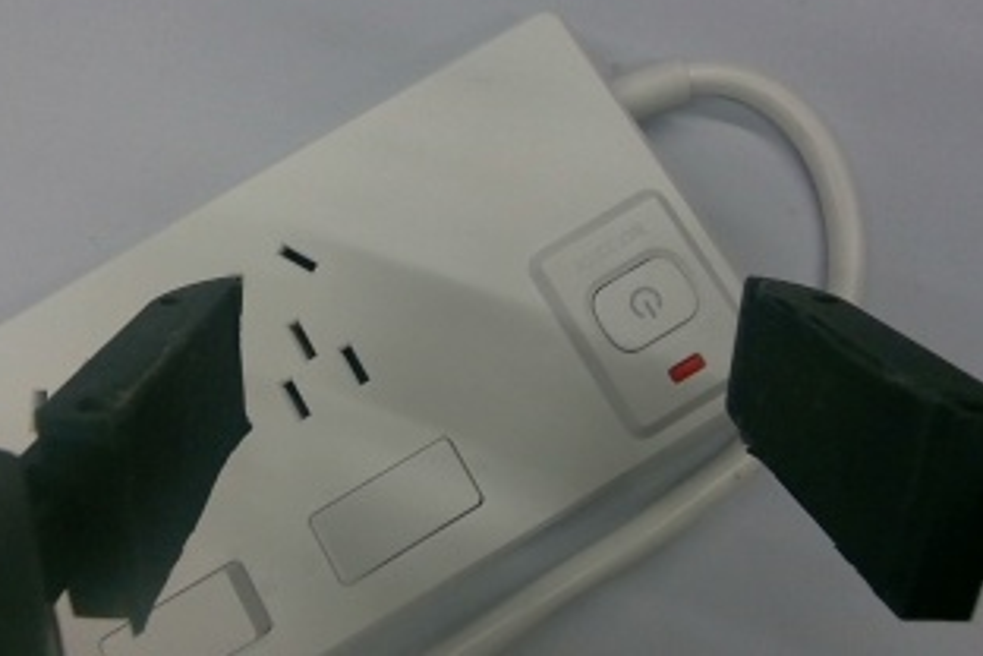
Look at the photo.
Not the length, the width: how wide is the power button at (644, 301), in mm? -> 17 millimetres
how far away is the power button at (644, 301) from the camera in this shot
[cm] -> 12.4 centimetres
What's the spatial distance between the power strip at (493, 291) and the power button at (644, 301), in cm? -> 2.7 centimetres
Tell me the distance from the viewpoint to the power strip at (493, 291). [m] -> 0.128 metres
